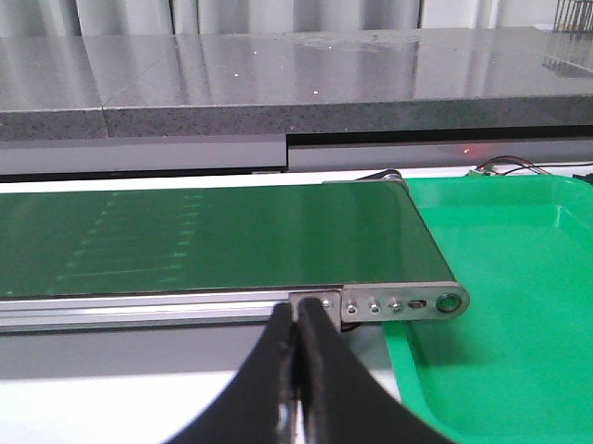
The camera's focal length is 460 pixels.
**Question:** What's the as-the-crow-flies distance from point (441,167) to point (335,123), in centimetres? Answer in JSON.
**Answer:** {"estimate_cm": 16.1}

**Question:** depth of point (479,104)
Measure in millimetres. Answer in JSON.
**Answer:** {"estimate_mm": 560}

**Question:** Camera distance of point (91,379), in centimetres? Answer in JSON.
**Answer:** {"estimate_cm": 31.7}

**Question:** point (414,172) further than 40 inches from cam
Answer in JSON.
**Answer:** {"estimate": false}

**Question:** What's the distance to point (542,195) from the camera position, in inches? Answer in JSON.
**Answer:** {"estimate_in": 19.8}

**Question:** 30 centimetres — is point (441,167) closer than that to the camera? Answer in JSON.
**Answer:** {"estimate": false}

